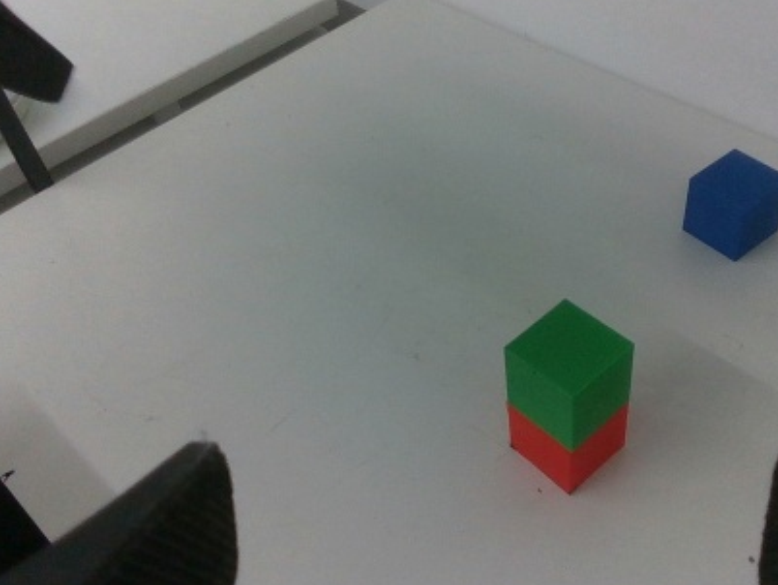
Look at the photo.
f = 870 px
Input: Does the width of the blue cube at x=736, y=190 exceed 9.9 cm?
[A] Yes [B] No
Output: [B] No
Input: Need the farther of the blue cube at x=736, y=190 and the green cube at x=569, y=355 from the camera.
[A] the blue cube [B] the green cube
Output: [A] the blue cube
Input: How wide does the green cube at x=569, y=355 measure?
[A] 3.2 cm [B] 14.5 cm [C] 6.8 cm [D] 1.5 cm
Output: [C] 6.8 cm
